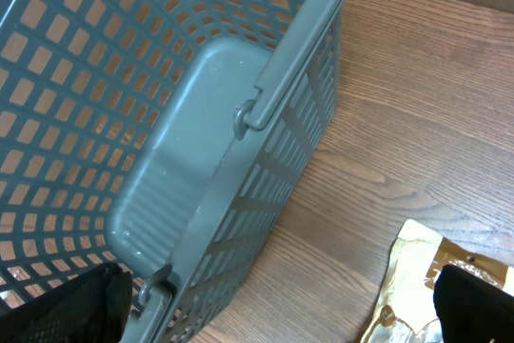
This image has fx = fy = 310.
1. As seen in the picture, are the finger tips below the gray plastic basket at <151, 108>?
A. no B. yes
B
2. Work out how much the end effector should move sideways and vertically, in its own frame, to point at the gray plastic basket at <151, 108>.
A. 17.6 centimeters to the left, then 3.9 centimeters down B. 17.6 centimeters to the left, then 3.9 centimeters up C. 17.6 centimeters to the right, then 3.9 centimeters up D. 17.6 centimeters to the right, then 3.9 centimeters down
A
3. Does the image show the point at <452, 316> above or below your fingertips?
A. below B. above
A
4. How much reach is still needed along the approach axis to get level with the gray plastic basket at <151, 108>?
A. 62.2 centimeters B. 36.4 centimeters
B
